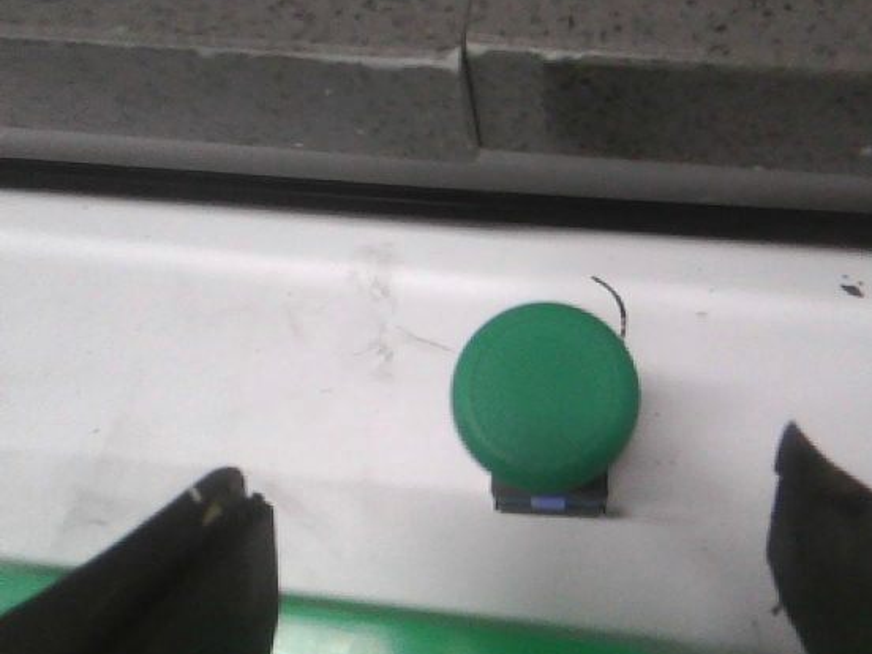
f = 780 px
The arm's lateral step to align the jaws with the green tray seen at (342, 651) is 4.0 cm to the left.
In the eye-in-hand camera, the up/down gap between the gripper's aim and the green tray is 6.6 cm down.
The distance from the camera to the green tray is 17.9 cm.
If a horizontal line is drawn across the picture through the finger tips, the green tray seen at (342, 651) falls below it.
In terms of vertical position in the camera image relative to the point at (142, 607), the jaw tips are further up.
